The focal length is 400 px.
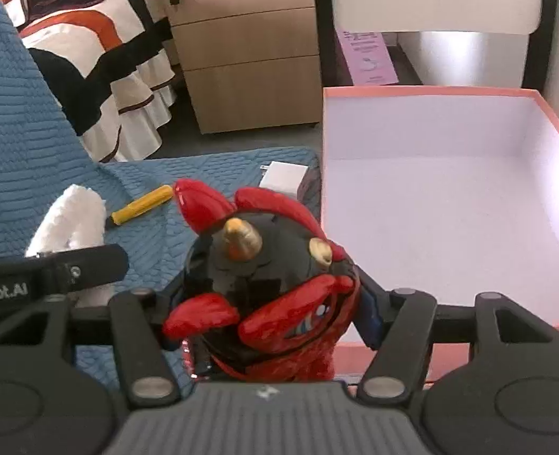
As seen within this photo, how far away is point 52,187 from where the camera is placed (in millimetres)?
512

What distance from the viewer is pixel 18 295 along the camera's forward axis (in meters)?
0.108

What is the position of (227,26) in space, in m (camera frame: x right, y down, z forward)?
(-0.139, -0.534, 0.948)

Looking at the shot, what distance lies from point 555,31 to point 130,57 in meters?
0.886

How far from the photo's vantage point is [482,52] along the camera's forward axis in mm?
722

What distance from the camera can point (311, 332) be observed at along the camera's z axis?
0.106 metres

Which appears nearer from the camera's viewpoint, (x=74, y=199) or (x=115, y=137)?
(x=74, y=199)

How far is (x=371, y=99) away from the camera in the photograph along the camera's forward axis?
475 millimetres

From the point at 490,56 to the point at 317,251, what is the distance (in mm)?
815

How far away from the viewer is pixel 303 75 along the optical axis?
1085mm

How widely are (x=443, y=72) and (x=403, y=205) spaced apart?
2.413 ft

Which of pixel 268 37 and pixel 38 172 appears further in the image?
pixel 268 37

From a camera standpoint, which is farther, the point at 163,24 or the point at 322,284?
the point at 163,24

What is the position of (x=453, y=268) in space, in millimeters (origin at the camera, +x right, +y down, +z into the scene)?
(200, 51, 422)

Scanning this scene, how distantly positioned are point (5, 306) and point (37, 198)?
1.516 feet

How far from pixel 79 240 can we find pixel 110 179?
45.1 centimetres

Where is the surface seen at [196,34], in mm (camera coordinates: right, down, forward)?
(-228, -522, 962)

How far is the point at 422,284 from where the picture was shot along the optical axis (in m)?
0.416

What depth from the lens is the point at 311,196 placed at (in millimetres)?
514

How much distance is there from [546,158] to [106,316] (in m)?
0.530

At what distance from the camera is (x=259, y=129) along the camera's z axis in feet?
4.176

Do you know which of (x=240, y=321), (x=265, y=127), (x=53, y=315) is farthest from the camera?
(x=265, y=127)

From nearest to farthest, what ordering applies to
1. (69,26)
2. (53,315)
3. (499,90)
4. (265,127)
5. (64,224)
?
(53,315)
(64,224)
(499,90)
(69,26)
(265,127)
